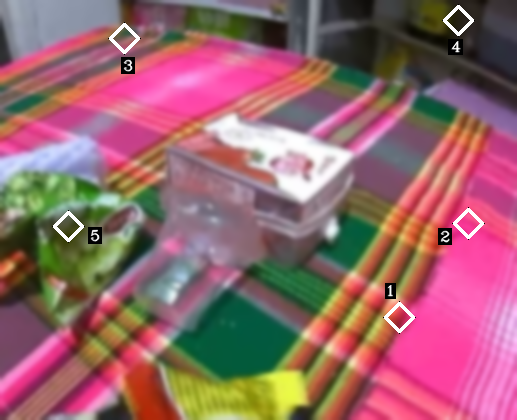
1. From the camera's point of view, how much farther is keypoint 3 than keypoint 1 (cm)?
30.1 cm
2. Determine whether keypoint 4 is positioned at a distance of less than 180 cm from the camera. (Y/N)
Y
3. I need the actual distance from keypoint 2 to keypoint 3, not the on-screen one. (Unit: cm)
42.3 cm
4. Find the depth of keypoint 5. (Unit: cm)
14.1 cm
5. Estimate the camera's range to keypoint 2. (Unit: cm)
21.2 cm
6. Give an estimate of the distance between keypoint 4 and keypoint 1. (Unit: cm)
108.7 cm
